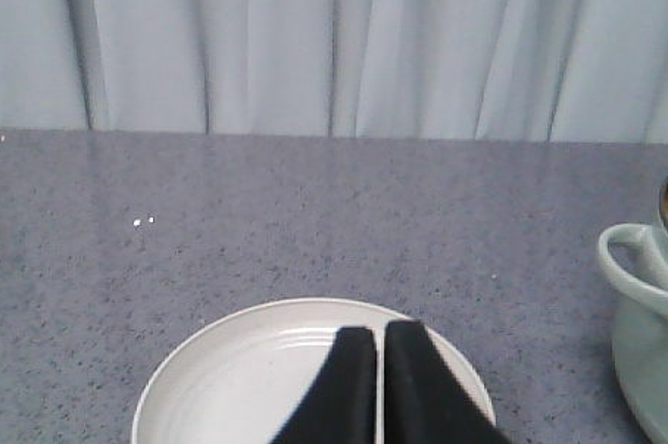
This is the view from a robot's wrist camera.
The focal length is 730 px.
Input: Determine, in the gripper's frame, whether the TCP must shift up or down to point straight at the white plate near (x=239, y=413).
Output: down
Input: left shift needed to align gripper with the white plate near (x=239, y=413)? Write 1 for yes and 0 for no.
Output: 1
